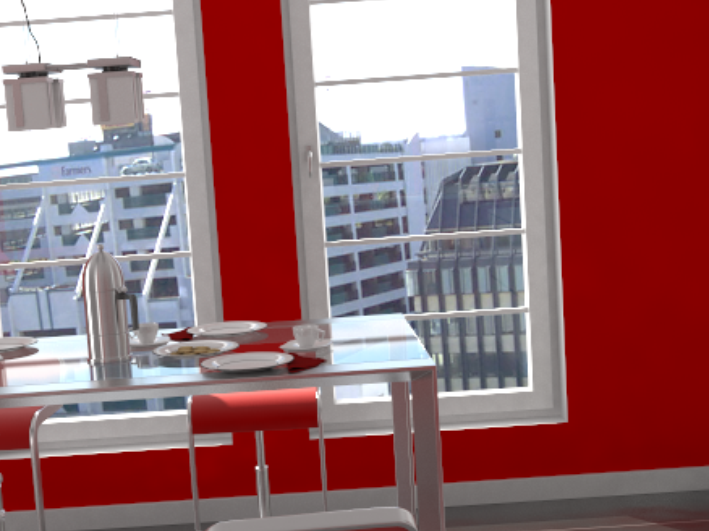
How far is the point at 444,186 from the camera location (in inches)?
221

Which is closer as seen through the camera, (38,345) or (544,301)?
(38,345)

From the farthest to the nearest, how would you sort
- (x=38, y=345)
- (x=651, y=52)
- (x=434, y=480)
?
(x=651, y=52)
(x=38, y=345)
(x=434, y=480)

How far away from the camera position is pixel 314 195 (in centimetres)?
557

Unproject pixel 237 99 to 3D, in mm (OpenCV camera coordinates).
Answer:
(-443, -624, 5399)

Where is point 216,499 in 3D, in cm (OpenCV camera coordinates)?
(-54, 91, 555)

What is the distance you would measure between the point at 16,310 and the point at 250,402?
5.51ft

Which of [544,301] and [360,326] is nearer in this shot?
[360,326]

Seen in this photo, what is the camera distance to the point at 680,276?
18.3 ft

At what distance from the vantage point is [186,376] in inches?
127

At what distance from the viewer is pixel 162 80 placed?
5.50 m

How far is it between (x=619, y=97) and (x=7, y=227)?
239 centimetres

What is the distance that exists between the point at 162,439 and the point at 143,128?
1.23m

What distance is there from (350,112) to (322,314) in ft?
2.60

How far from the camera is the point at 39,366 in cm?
347

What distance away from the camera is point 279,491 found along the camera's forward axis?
5579mm

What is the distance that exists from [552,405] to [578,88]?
1241mm

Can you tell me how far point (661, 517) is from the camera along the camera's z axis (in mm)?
5337

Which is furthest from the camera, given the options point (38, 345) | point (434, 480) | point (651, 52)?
point (651, 52)

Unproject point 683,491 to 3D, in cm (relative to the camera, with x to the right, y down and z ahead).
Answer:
(127, 88, 566)

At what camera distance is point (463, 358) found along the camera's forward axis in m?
5.69

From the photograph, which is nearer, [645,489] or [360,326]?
[360,326]

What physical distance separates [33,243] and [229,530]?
3.20m
